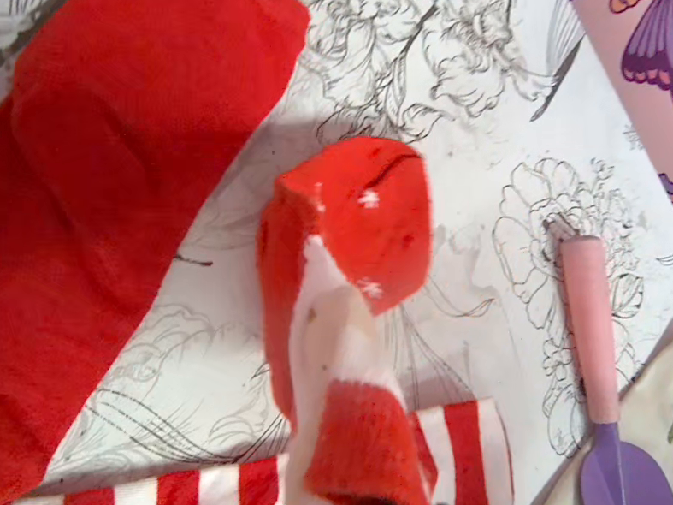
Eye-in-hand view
The distance from the spot at pixel (442, 208) to the plain red sock at (53, 239) is 181 millimeters.
The depth of the plain red sock at (53, 239) is 215 millimeters.
The distance from the camera to the spot at pixel (607, 55) is 436 millimeters.
The estimated depth of the spot at pixel (595, 341) from the camera is 326 millimeters.
Taking the spot at pixel (115, 113) as the reference, the spot at pixel (499, 131) is farther away by 112 millimeters.
